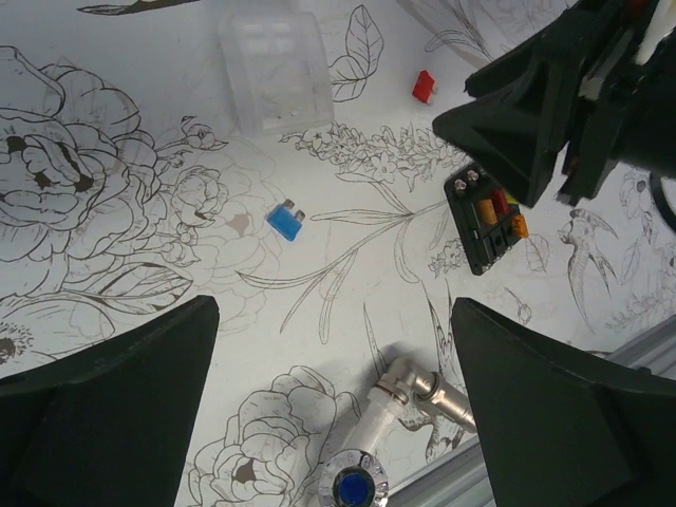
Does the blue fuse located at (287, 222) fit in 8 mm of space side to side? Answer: No.
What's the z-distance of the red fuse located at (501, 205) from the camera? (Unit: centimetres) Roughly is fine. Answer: Approximately 31 cm.
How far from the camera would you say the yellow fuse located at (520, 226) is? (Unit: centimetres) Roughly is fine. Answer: Estimated at 33 cm.
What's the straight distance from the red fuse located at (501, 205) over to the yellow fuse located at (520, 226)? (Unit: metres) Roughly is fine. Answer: Approximately 0.03 m.
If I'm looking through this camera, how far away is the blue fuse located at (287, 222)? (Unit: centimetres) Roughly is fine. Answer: I'd estimate 25 cm.
